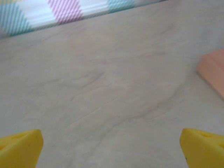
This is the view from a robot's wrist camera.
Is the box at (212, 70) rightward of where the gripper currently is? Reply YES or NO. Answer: YES
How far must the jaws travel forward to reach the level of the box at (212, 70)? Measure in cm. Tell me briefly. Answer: About 14.8 centimeters, forward only.
